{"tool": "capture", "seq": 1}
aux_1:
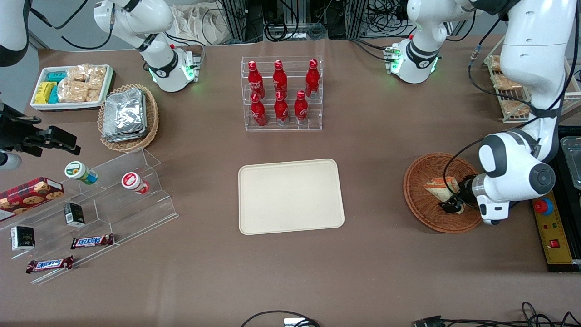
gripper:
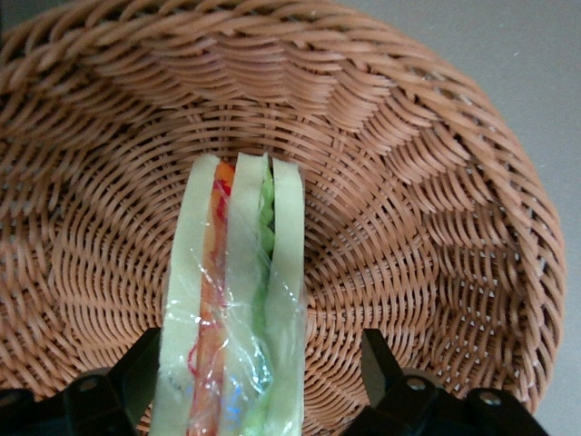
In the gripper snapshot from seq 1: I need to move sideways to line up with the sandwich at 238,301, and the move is 8 millimeters left.
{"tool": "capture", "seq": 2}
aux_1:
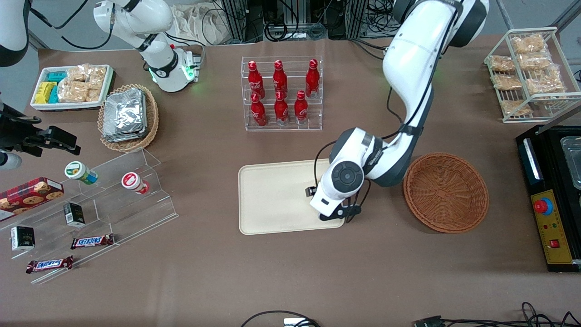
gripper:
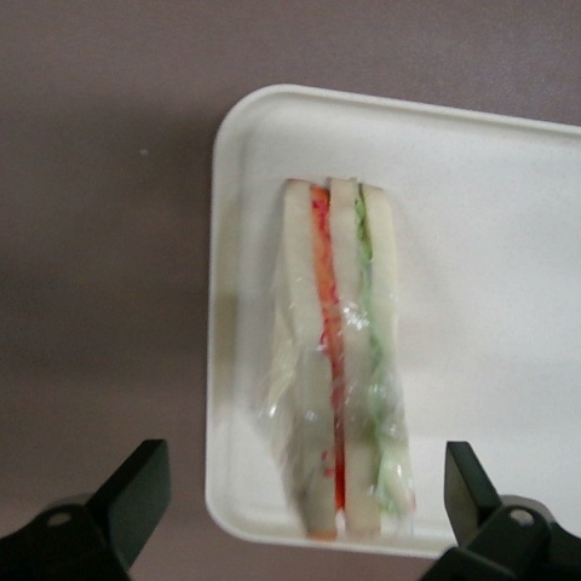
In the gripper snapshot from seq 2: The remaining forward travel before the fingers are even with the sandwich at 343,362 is 43 millimeters.
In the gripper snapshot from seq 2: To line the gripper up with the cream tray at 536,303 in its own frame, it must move 34 millimeters up.
